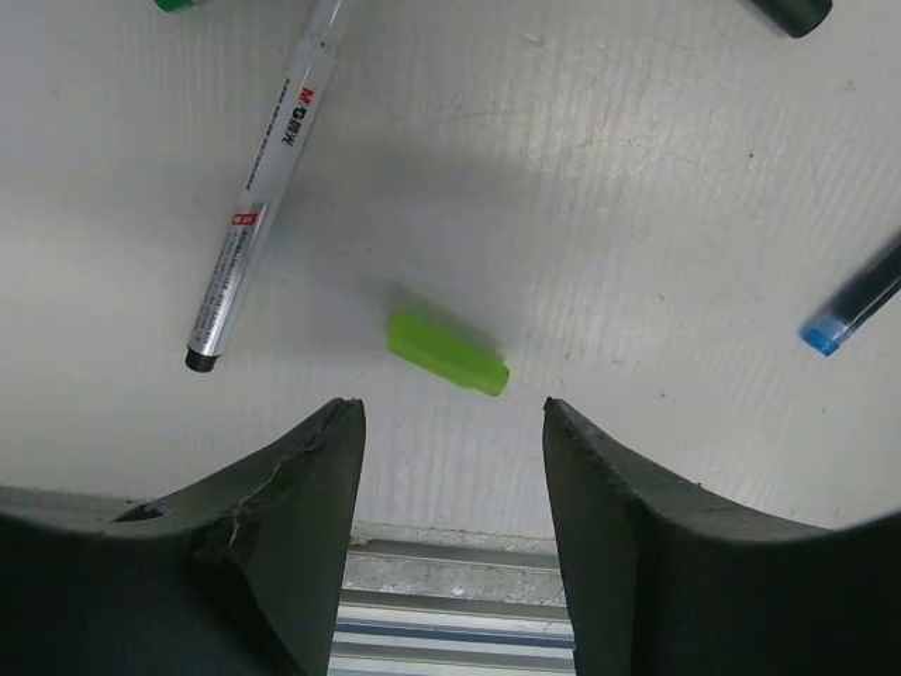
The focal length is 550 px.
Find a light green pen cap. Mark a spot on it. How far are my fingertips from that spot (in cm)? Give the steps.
Where the fingertips would meet: pixel (451, 410), depth ≈ 14.9 cm
Light green pen cap: pixel (417, 341), depth ≈ 17.1 cm
Forward = object depth - fingertip depth = 17.1 - 14.9 = 2.2 cm
Right of the fingertips ≈ -1.1 cm
Down from the fingertips ≈ -1.9 cm
Total distance = sqrt(forward^2 + right^2 + down^2) = sqrt(2.2^2 + (-1.1)^2 + (-1.9)^2) = 3.1 cm
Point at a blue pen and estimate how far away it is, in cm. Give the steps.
Position in the image: (859, 302)
Opposite edges: (847, 286), (872, 313)
Apparent size = sqrt((872 - 847)^2 + (313 - 286)^2) = 37 px
True size ≈ 1.1 cm
Depth = focal length * true size / apparent size = 550 * 1.1 / 37 = 16.4 cm
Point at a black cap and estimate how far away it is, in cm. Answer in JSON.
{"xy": [199, 362], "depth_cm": 16.7}
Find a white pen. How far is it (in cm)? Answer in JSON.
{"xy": [314, 59], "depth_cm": 13.7}
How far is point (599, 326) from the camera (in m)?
0.18
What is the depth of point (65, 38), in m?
0.14
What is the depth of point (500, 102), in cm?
14.9
